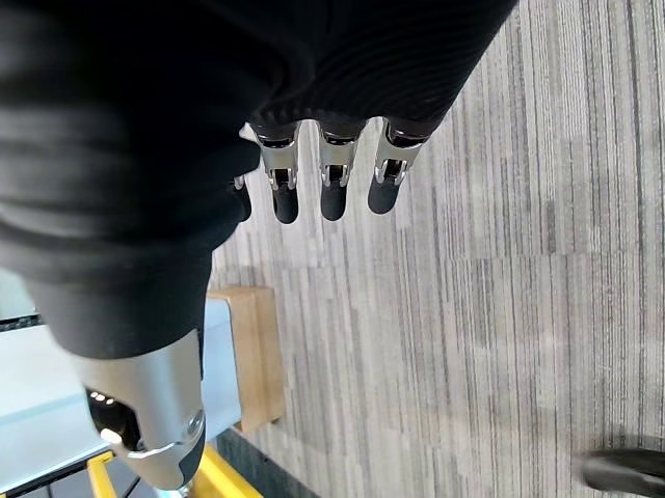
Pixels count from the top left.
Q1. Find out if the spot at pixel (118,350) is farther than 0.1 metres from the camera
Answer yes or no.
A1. no

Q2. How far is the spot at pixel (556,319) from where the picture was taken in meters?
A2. The camera sees the spot at pixel (556,319) at a depth of 0.472 metres.

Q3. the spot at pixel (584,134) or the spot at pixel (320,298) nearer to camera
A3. Comparing how far the spot at pixel (584,134) and the spot at pixel (320,298) are from the camera, the nearer is the spot at pixel (584,134).

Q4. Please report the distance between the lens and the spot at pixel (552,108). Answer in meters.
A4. The z-distance from the camera to the spot at pixel (552,108) is 0.433 metres.

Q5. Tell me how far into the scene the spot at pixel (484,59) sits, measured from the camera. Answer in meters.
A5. The spot at pixel (484,59) appears at a camera distance of 0.475 metres.

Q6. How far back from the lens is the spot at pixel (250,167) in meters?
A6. From the viewpoint of this photo, the spot at pixel (250,167) is 0.066 metres away.

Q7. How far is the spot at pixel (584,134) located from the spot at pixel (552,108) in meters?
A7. The spot at pixel (584,134) and the spot at pixel (552,108) sit about 0.053 metres from each other.

